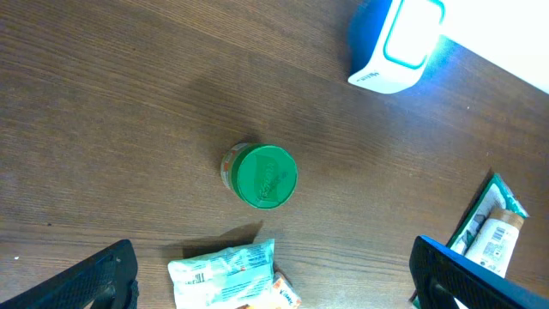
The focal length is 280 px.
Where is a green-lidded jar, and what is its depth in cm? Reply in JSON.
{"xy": [258, 164], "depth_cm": 27.6}
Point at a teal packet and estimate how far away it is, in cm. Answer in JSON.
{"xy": [496, 196], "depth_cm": 54.3}
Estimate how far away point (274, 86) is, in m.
0.365
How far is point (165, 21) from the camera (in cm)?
31.0
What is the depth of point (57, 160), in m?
0.280
